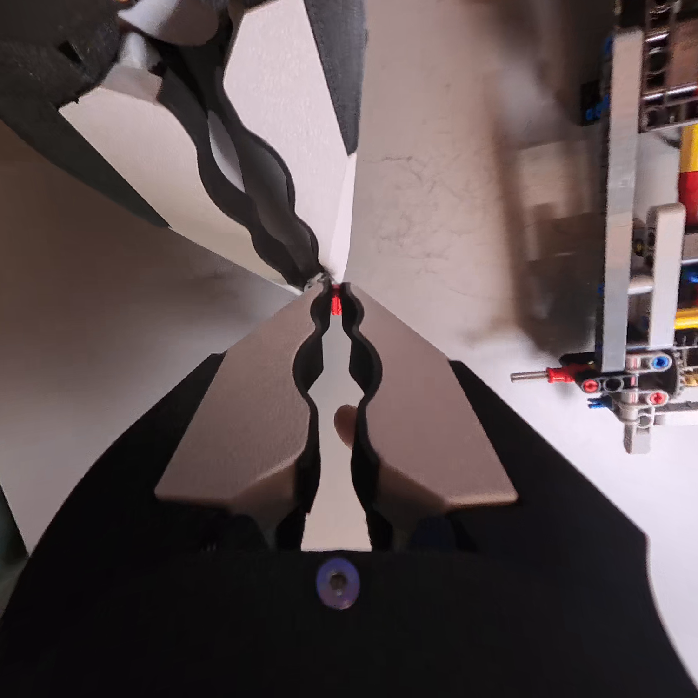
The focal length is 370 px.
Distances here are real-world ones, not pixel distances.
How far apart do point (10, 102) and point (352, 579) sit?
12.5 centimetres

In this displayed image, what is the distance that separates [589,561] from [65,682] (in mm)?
69

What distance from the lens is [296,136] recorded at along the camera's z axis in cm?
9.9

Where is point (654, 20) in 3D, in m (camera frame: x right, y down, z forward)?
(0.094, -0.101, 0.109)

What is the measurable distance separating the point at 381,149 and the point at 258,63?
85mm

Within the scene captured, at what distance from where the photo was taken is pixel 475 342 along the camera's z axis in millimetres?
188

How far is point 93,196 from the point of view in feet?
0.528

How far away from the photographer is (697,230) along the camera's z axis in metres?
0.130

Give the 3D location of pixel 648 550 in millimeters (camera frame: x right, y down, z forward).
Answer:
(172, 114, 230)

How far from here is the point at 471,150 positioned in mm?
160

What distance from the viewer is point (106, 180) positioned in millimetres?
102

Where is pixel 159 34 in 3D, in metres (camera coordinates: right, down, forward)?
(-0.052, -0.087, 0.095)

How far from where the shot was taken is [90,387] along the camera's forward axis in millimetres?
190

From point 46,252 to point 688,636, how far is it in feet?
1.385

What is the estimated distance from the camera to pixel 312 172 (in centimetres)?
10.9

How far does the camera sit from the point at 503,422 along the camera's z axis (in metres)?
0.080

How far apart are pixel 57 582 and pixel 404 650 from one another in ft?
0.159
